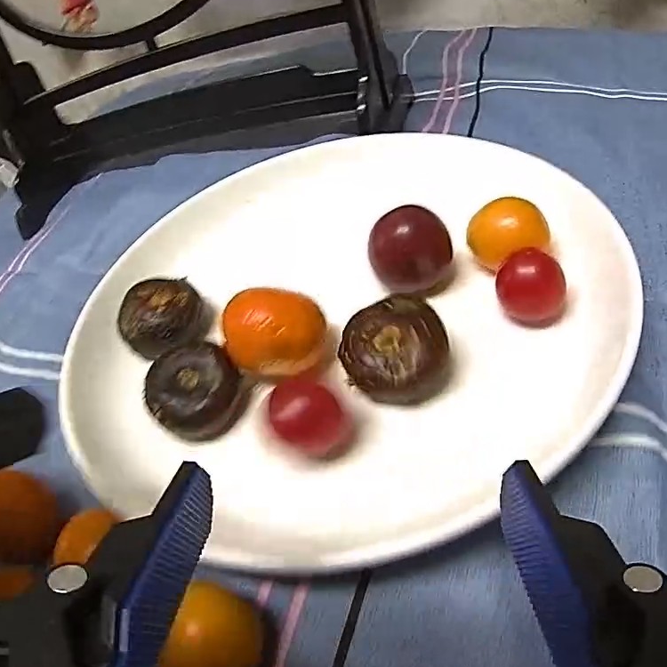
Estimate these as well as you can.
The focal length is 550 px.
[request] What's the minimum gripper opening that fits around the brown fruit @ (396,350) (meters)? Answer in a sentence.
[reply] The physical width of the brown fruit @ (396,350) comes out to 0.040 m.
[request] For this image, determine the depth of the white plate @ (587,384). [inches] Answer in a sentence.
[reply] Measured from the camera, the white plate @ (587,384) is 7.0 in away.
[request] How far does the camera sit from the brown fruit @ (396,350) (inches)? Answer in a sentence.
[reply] Measured from the camera, the brown fruit @ (396,350) is 7.9 in away.
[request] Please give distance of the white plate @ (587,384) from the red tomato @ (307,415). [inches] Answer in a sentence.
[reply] Measured in 3D, the distance from the white plate @ (587,384) to the red tomato @ (307,415) is 3.8 in.
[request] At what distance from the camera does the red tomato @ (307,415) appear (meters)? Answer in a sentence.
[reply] From the viewpoint of this photo, the red tomato @ (307,415) is 0.180 m away.
